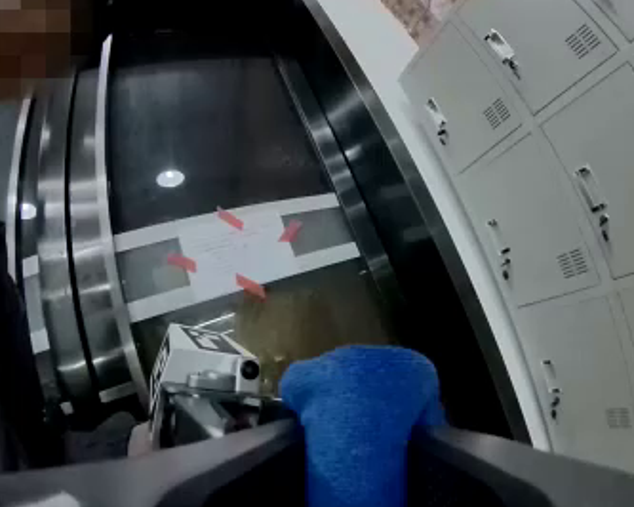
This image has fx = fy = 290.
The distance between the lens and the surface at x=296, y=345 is 0.761 m.
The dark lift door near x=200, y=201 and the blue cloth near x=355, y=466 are 0.878 m apart.
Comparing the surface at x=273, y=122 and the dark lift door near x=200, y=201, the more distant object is the surface at x=273, y=122.
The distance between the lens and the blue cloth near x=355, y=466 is 0.069 m.
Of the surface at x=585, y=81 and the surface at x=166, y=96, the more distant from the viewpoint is the surface at x=166, y=96.
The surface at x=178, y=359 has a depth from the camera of 0.210 m.
